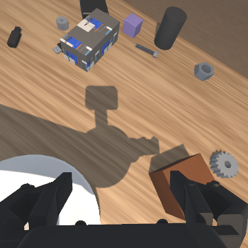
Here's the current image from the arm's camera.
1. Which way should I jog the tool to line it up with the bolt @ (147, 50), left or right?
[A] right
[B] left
A
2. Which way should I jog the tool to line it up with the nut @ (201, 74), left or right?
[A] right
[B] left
A
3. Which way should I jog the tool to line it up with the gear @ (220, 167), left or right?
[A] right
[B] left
A
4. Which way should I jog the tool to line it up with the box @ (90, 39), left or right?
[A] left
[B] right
A
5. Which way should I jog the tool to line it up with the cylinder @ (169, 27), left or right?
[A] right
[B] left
A
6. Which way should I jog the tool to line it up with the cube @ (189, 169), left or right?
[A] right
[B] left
A
